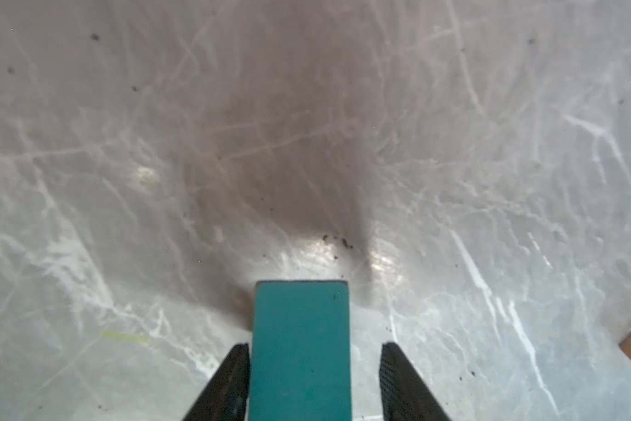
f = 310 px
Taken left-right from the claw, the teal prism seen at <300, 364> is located 0.004 m to the left.
